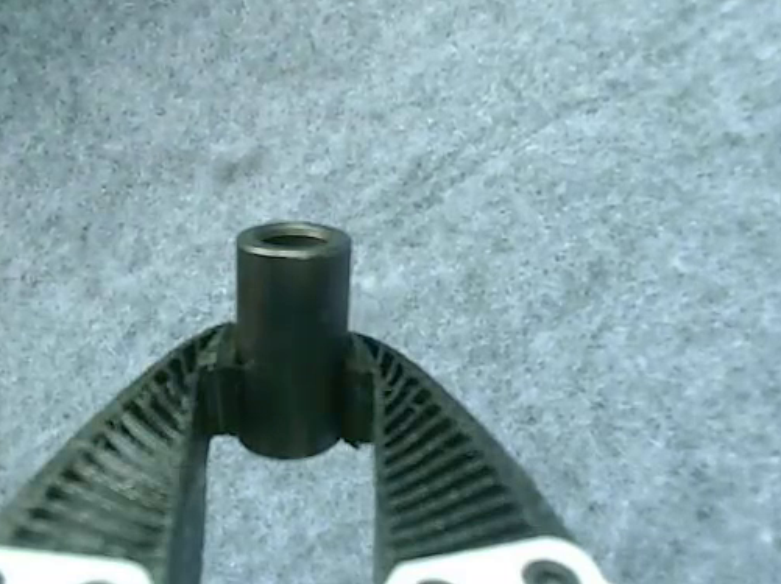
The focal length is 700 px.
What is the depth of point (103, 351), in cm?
20.3
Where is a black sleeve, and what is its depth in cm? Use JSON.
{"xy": [290, 306], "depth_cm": 11.1}
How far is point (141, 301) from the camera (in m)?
0.20
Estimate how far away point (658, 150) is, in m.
0.17
